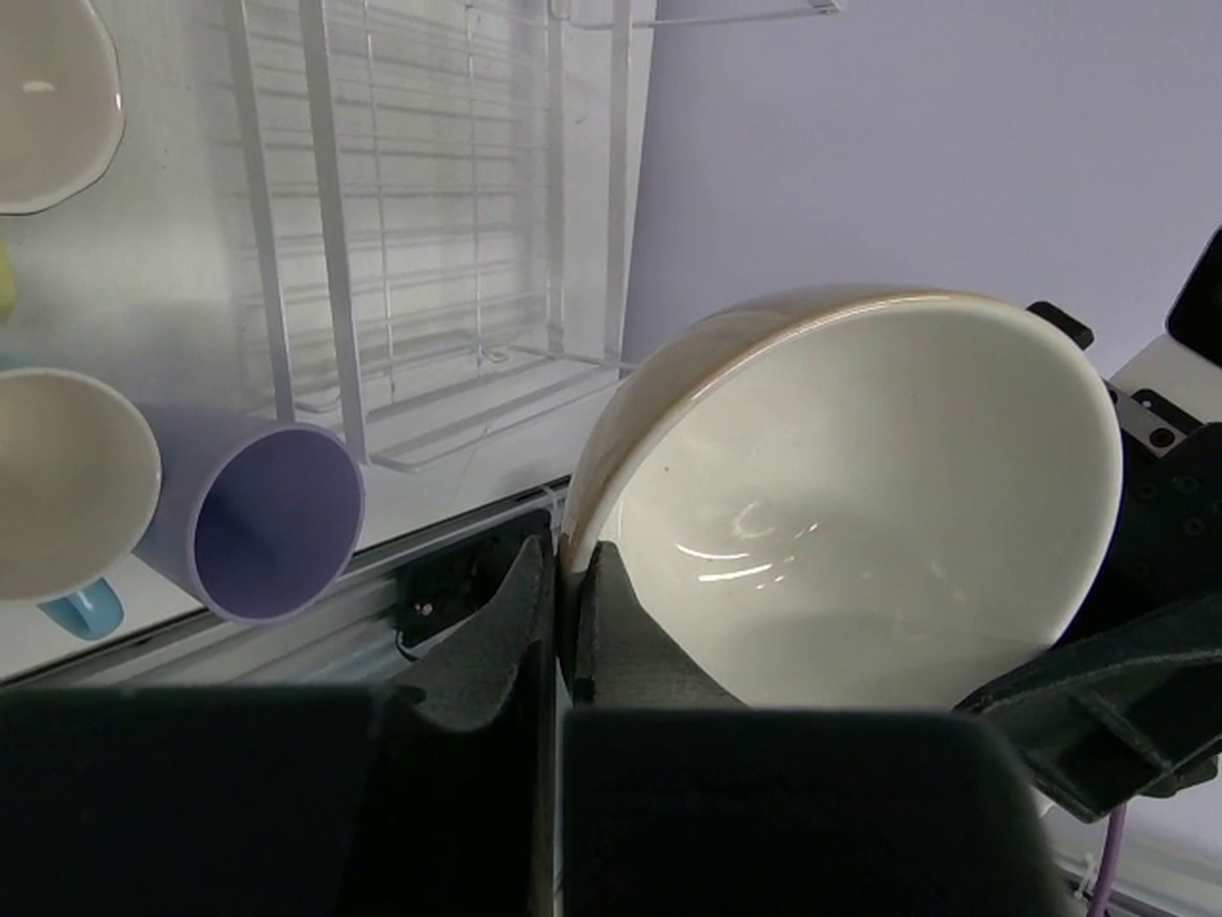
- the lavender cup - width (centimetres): 9
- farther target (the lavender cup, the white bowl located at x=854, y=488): lavender cup
